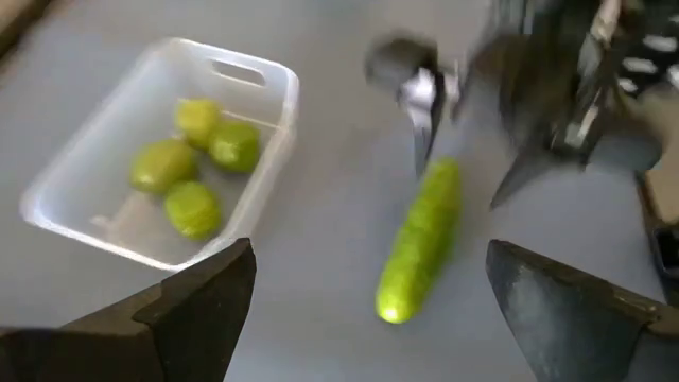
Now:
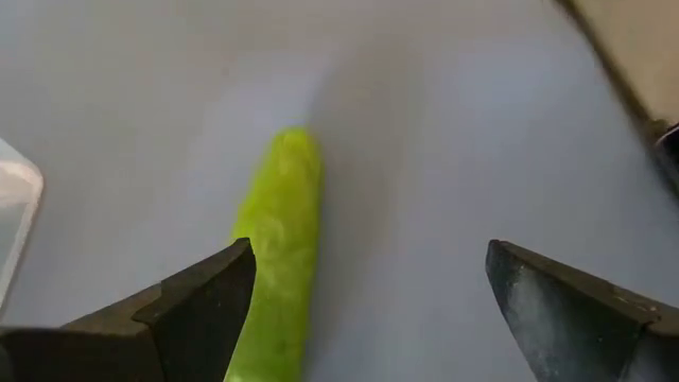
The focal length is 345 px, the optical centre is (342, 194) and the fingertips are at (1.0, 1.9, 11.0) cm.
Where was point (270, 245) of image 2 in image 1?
[413, 229]
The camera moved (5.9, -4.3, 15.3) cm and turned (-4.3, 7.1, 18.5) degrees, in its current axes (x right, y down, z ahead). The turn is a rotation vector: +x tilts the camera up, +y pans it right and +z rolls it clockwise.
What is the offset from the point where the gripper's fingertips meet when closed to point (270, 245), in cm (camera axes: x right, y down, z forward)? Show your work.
Match in image 1: (413, 229)
Lens distortion: small
Without the rotation = (413, 229) rotated by (4.3, -7.1, -18.5) degrees = (373, 186)
Disparity in x = 373 - 270 = 103 px
Pixels from centre = 373 - 342 = 31 px
Depth = (focal length * move right - pixels from centre * move ahead) / disparity = (345 * 5.9 - 31 * 15.3) / 103 = (2035.5 - 474.3) / 103 = 1561.2 / 103 = 15.2 cm
Right of the camera = (x - centre x) * depth / focal length = (270 - 342) * 15.2 / 345 = -3.2 cm
Down from the camera = (y - centre y) * depth / focal length = (245 - 194) * 15.2 / 345 = 2.2 cm
Offset = (right, down, depth) - fingertips = (-3.2, 2.2, 15.2) - (1.0, 1.9, 11.0) = (-4.2, 0.3, 4.2) cm
Would the fingertips close on that exact spot? no
